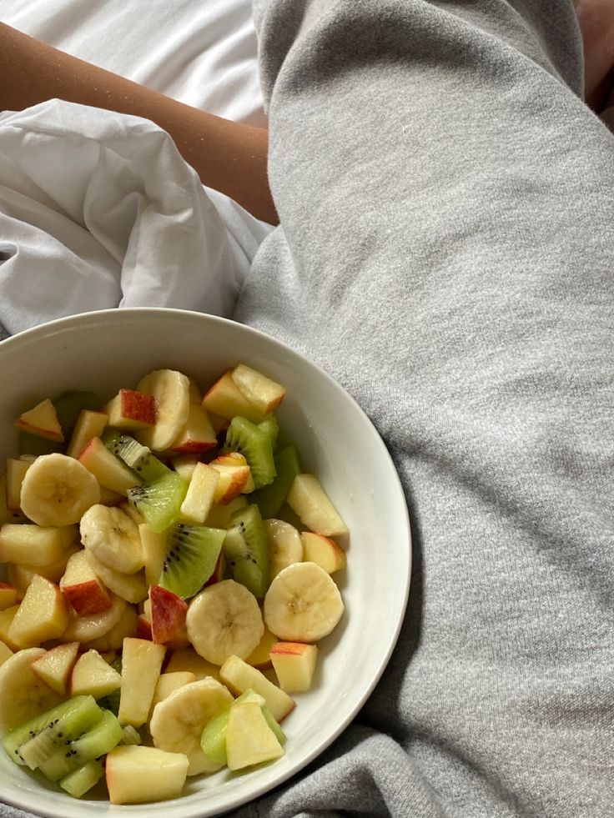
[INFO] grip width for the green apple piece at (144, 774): 0.8 inches
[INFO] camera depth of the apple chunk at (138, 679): 16.4 inches
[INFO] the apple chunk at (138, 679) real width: 0.5 inches
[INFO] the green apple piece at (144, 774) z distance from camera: 15.6 inches
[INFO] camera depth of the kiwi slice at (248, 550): 17.2 inches
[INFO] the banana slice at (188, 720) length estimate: 1.4 inches
